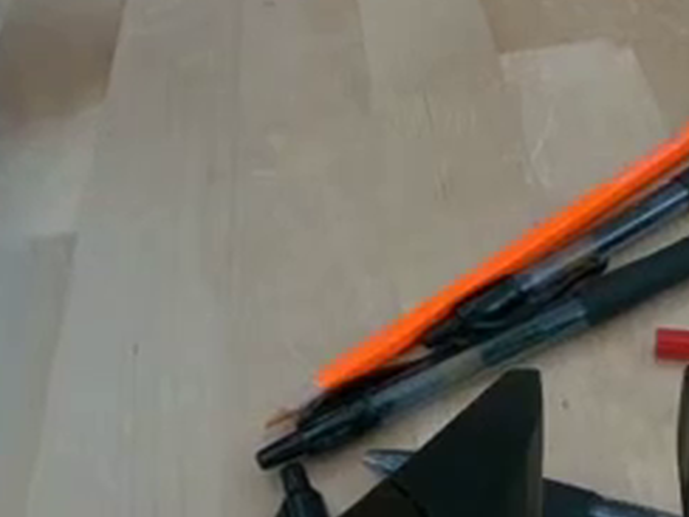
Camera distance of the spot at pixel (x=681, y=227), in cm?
Around 25.2 centimeters.

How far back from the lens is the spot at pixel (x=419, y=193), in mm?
It's about 282 millimeters away.

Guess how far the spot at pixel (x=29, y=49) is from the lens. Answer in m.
Somewhere near 0.377 meters.

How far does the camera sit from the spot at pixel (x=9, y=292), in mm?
That's 284 millimeters.

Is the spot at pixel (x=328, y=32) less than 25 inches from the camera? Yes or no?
yes

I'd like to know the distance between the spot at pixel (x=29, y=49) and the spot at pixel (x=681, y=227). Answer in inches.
Straight line: 10.2 inches.

